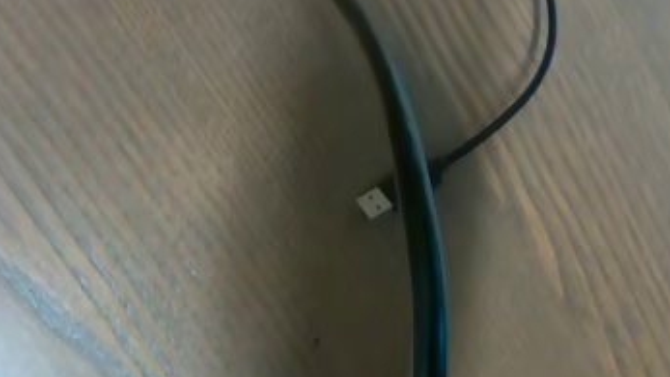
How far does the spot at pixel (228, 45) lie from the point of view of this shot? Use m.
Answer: 0.279
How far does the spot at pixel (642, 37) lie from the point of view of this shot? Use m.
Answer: 0.368
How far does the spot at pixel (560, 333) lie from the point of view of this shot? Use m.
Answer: 0.321
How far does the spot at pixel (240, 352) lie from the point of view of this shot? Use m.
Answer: 0.263
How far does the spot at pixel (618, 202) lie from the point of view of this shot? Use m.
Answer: 0.346
